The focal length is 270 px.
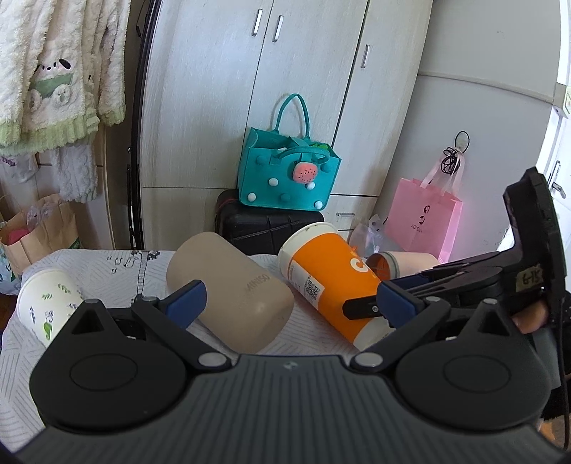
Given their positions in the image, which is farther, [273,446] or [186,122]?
[186,122]

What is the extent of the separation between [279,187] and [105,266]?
0.59 meters

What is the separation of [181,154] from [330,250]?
71.0 centimetres

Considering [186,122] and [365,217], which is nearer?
[186,122]

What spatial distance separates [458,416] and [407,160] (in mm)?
1211

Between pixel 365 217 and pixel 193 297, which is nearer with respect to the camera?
pixel 193 297

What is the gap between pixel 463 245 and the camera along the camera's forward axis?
31.31 inches

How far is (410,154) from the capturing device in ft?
3.51

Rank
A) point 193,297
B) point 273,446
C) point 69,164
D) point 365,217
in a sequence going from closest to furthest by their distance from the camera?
point 273,446, point 193,297, point 69,164, point 365,217

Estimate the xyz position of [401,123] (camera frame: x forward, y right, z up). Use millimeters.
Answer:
(1065, 502, 438)

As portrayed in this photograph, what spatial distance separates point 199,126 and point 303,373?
859 millimetres

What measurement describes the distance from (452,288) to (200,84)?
834mm

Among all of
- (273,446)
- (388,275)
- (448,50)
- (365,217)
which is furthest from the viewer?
(365,217)

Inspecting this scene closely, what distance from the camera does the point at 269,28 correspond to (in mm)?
689

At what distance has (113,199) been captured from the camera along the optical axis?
94.2 cm

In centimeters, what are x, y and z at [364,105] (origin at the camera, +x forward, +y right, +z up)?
(95.5, 29.6, 45.7)

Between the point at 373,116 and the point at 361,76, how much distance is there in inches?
7.19

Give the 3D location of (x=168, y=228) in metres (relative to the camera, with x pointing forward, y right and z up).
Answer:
(0.924, -0.447, -0.028)

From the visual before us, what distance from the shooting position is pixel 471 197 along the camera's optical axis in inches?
30.32

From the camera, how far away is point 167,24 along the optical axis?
573 millimetres

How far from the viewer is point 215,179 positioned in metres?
0.90

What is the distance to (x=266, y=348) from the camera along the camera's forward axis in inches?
9.12

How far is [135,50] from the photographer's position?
2.410 ft
